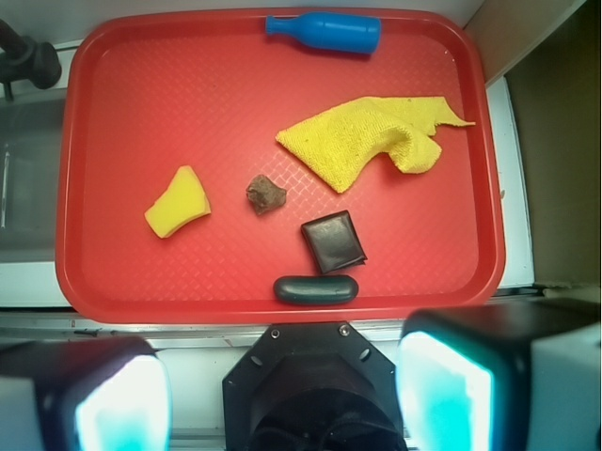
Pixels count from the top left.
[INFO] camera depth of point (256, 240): 283 mm
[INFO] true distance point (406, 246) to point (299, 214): 104 mm
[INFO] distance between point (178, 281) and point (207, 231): 52 mm
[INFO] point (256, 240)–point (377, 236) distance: 112 mm
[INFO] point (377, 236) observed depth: 286 mm
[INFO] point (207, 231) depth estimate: 283 mm
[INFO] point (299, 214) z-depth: 286 mm
